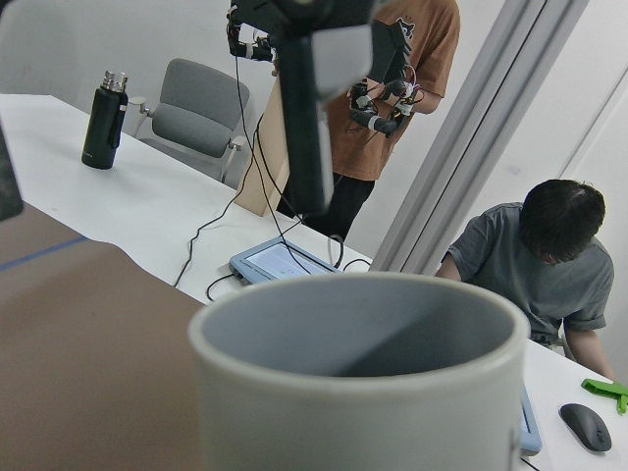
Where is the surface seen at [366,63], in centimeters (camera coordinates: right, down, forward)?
(3.1, -10.2, 27.1)

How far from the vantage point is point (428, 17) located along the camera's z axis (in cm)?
146.6

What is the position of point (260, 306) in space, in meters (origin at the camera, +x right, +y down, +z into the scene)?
(-0.020, 0.026, 0.164)

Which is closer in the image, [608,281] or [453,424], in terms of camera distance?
[453,424]

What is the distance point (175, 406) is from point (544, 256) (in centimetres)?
123.5

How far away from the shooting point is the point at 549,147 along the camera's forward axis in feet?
7.020

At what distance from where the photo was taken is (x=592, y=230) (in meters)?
1.270

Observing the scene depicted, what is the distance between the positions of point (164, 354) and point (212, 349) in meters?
0.405

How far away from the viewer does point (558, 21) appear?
1.238 ft

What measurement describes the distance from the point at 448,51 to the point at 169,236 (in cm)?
111.6

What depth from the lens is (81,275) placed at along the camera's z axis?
21.71 inches

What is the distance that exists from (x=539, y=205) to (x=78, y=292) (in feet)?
4.088

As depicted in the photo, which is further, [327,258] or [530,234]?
[530,234]

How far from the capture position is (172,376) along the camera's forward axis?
0.466m

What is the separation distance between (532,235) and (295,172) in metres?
1.248

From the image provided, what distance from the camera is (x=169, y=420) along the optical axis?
0.418 metres

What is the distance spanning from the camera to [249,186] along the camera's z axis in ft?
3.914

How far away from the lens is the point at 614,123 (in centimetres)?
203.6

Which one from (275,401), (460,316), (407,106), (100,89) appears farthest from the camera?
(407,106)

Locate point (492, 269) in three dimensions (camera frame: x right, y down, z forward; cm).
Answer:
(57.8, 11.5, 148.3)

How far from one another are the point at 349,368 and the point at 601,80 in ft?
7.658

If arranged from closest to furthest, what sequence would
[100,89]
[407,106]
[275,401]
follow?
1. [275,401]
2. [100,89]
3. [407,106]
